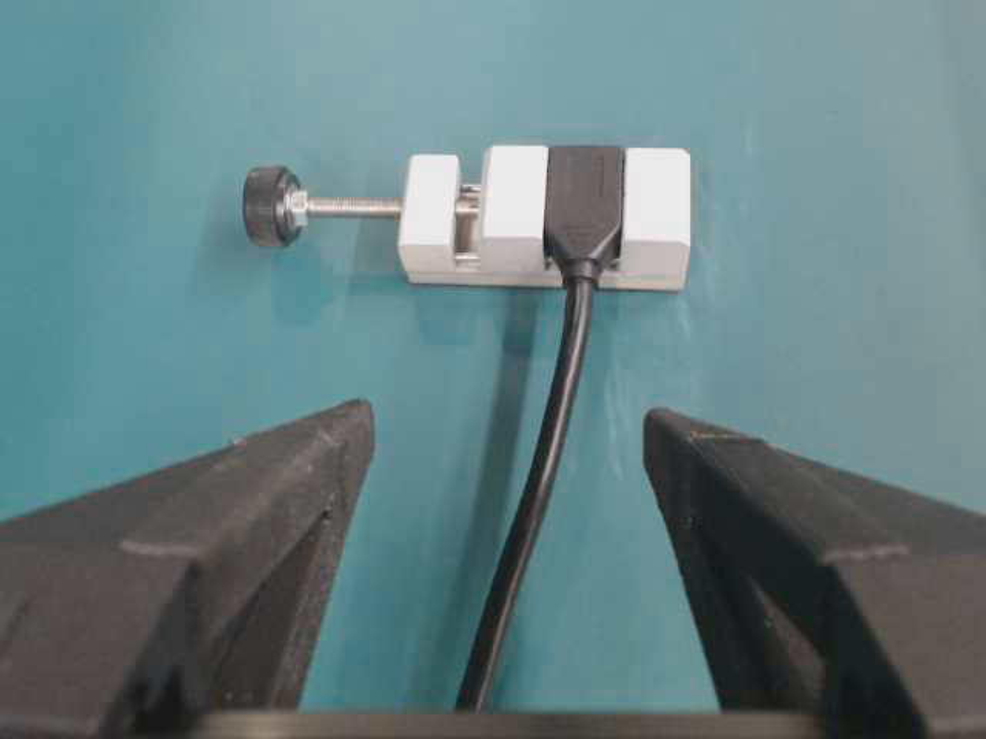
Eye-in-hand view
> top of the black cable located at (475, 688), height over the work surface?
It reaches 2.1 cm.
